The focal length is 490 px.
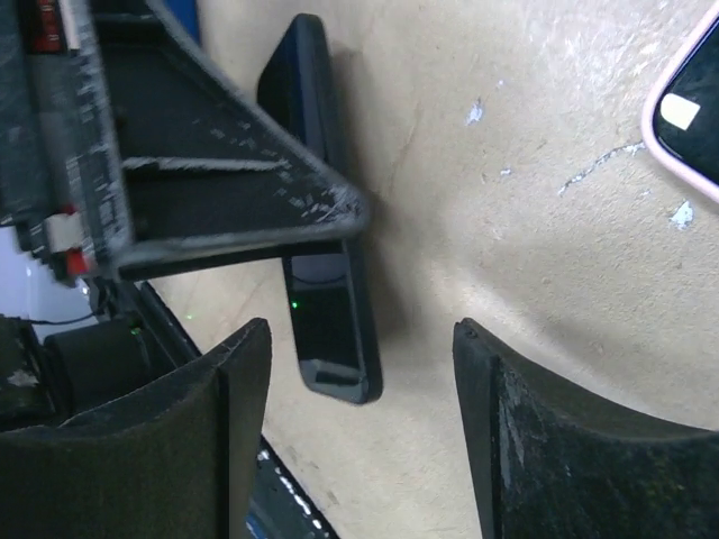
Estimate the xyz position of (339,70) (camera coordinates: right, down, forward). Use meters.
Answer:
(-0.008, -0.083, 0.203)

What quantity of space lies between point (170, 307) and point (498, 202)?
269mm

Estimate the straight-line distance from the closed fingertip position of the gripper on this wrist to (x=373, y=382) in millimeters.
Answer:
33

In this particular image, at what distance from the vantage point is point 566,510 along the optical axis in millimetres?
65

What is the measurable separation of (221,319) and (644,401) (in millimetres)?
238

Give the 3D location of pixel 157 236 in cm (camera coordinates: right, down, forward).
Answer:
(-5.3, -0.9, 12.8)

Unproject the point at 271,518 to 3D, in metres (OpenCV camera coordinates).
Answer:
(-0.056, 0.157, 0.305)

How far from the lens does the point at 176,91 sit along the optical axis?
0.458ft

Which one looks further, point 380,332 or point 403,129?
point 380,332

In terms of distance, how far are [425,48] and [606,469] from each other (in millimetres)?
157

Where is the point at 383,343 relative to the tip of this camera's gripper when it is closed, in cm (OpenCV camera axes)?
(1.0, 1.5, 6.4)

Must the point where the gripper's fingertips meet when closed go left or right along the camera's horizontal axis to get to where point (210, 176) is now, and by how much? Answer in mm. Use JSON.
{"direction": "left", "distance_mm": 43}

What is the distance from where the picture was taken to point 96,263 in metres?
0.115

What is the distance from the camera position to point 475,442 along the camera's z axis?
0.117 metres

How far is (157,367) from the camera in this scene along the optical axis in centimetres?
35.2

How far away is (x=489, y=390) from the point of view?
103mm

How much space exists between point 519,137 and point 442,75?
0.037m

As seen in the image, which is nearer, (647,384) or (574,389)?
(574,389)

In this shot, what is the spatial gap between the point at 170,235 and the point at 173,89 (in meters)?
0.043

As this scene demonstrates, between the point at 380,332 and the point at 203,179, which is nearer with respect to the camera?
the point at 203,179

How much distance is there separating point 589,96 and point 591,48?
0.50 inches

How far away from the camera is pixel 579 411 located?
0.077 metres

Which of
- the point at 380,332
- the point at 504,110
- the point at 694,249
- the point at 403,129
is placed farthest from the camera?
the point at 380,332

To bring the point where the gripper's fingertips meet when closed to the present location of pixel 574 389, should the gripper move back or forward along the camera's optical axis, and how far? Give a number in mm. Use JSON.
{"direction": "back", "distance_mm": 58}

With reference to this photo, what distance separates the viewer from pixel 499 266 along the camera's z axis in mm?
169

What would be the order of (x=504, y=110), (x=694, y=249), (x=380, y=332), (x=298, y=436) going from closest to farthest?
(x=694, y=249) → (x=504, y=110) → (x=380, y=332) → (x=298, y=436)

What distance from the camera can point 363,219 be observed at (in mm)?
164
